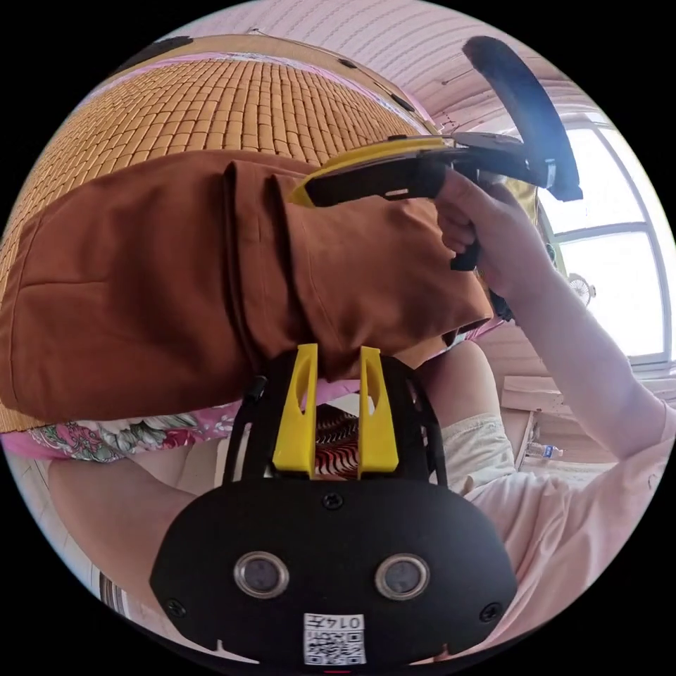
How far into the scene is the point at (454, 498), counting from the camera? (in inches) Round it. 2 inches, roughly.
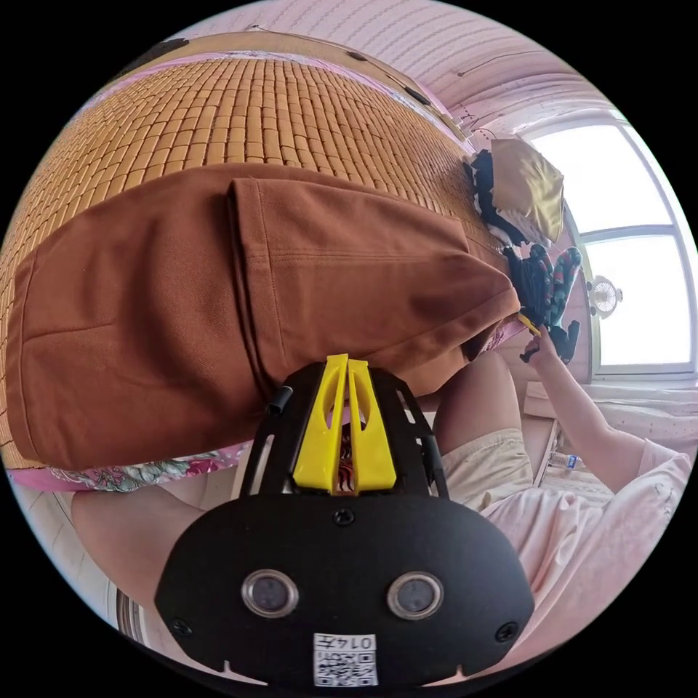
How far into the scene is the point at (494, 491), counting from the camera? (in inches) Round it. 9 inches, roughly.
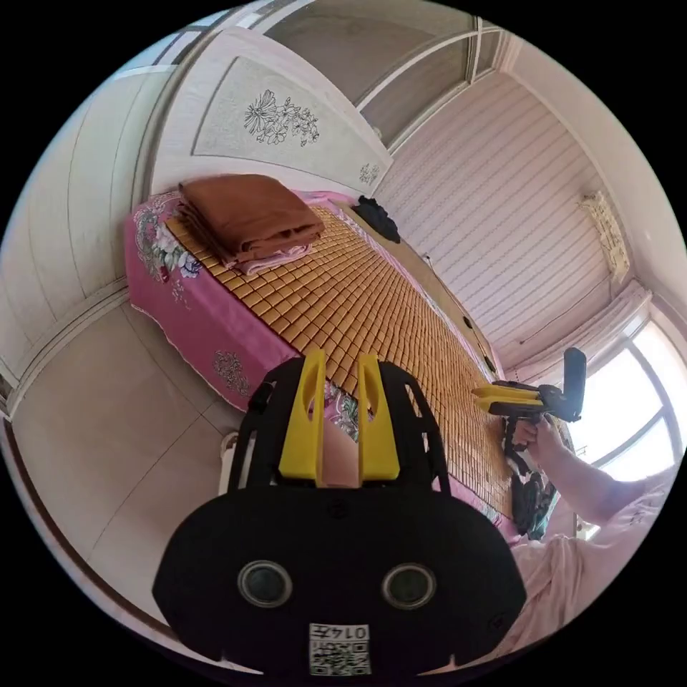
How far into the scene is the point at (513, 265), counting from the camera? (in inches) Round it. 67 inches, roughly.
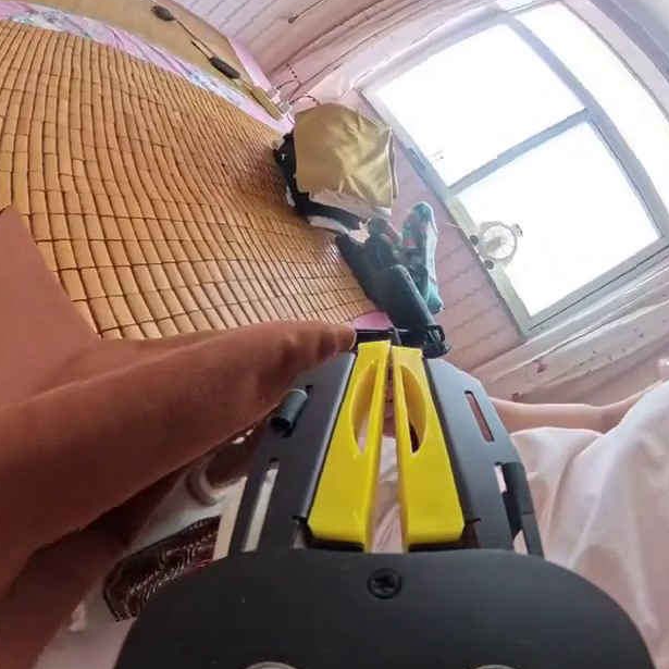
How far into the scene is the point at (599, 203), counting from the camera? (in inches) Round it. 57 inches, roughly.
